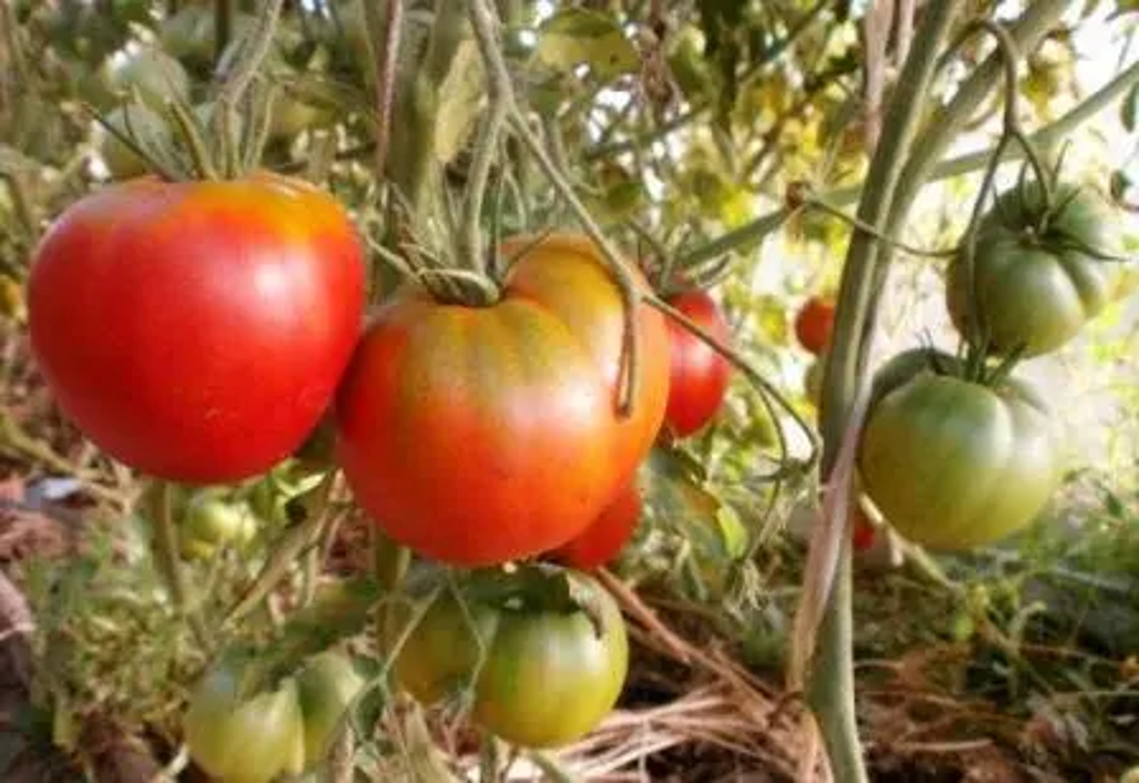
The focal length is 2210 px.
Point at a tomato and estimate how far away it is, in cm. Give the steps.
Pixel: (197, 321)
Endpoints: (36, 357), (362, 283)
Size in pixels = sqrt((362 - 36)^2 + (357 - 283)^2) = 334 px
Physical size ≈ 7.9 cm
Depth = focal length * physical size / size in pixels = 2210 * 7.9 / 334 = 52.3 cm
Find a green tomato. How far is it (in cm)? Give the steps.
Pixel: (522, 664)
Endpoints: (400, 657), (624, 672)
Size in pixels = sqrt((624 - 400)^2 + (672 - 657)^2) = 225 px
Physical size ≈ 7.0 cm
Depth = focal length * physical size / size in pixels = 2210 * 7.0 / 225 = 68.8 cm
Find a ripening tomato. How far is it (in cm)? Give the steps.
Pixel: (499, 410)
Endpoints: (369, 512), (641, 283)
Size in pixels = sqrt((641 - 369)^2 + (512 - 283)^2) = 356 px
Physical size ≈ 8.7 cm
Depth = focal length * physical size / size in pixels = 2210 * 8.7 / 356 = 54.0 cm
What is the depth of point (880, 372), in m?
0.742
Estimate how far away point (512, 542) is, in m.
0.548
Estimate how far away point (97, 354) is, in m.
0.518
